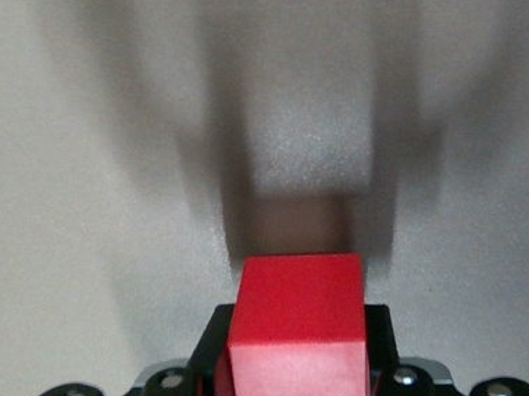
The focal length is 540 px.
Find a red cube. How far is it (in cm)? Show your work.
Location: (299, 357)
Endpoints: (229, 348), (365, 342)
Size in pixels = √((365 − 229)² + (348 − 342)²) = 136 px
True size ≈ 3.3 cm
Depth = focal length × true size / size in pixels = 540 × 3.3 / 136 = 13.1 cm
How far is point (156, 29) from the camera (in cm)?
13.6
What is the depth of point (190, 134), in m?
0.15
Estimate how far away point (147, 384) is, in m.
0.12
